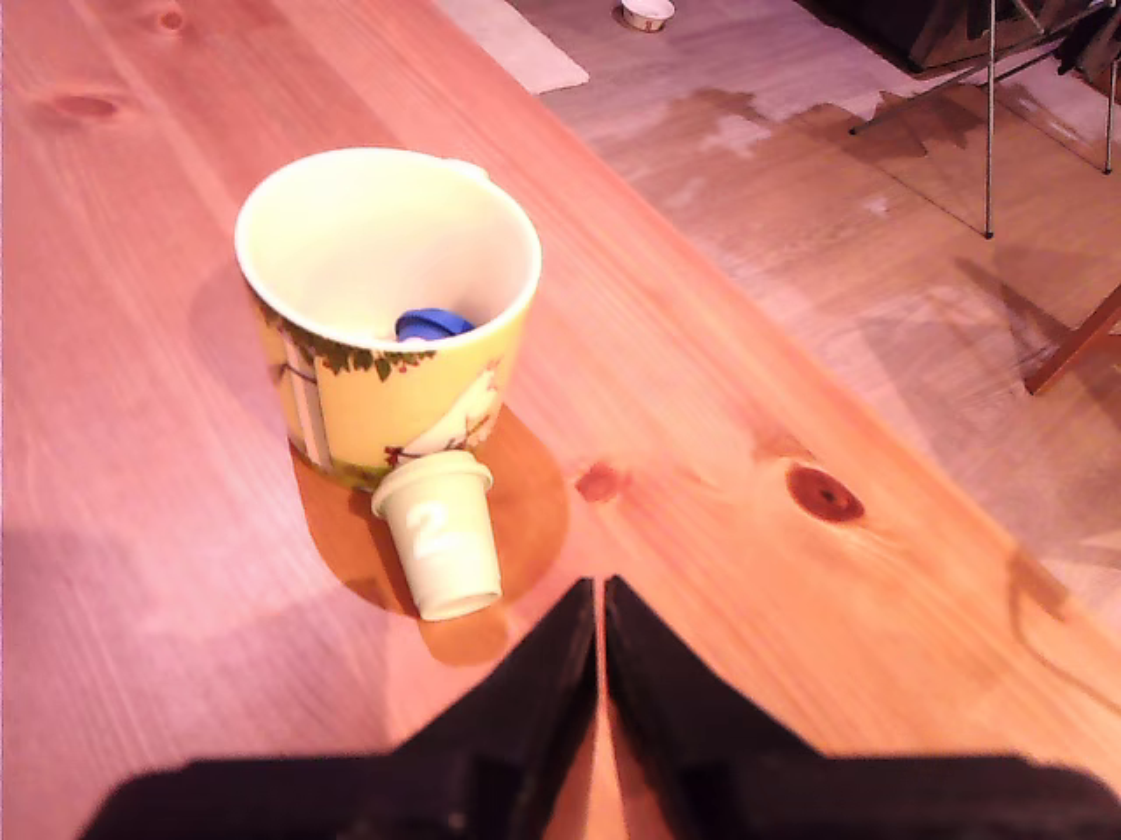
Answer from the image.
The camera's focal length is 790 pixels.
Q: The pale cream coffee capsule: how wide?
A: 28 millimeters.
Q: The yellow-green coffee cup: how wide?
A: 77 millimeters.
Q: What's the biggest dimension of the pale cream coffee capsule?
A: 47 millimeters.
Q: Checking: how far is the wooden desk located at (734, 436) from my camera right now?
A: 300 millimeters.
Q: From the camera, how far is the yellow-green coffee cup?
A: 280 millimeters.
